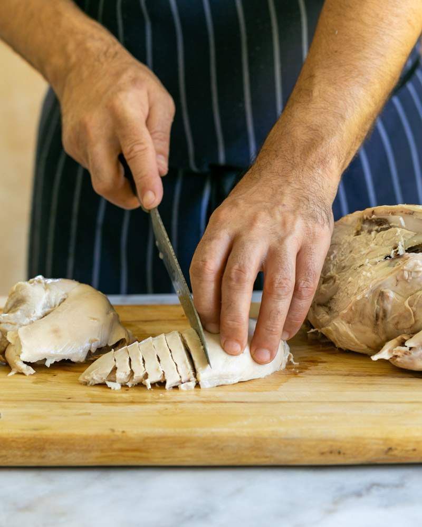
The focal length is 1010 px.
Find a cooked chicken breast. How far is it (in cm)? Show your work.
Pixel: (200, 363)
Edges: (81, 376), (291, 360)
Apparent size = sqrt((291 - 81)^2 + (376 - 360)^2) = 211 px
Physical size ≈ 16.4 cm
Depth = focal length * physical size / apparent size = 1010 * 16.4 / 211 = 78.5 cm
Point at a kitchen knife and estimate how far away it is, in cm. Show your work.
Pixel: (171, 264)
Edges: (122, 154), (210, 366)
Apparent size = sqrt((210 - 122)^2 + (366 - 154)^2) = 230 px
Physical size ≈ 19.3 cm
Depth = focal length * physical size / apparent size = 1010 * 19.3 / 230 = 84.8 cm
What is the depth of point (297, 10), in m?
1.081
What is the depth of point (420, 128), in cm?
114.8
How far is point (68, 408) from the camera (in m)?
0.741
